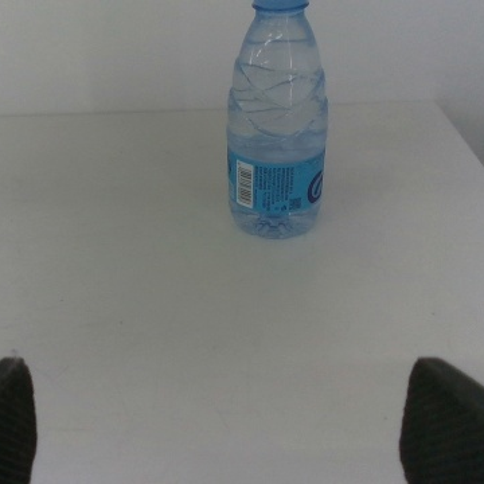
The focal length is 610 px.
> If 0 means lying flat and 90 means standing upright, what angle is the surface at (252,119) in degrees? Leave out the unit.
84
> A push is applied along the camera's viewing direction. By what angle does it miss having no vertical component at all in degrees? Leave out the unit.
36
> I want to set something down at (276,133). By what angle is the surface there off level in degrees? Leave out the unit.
84
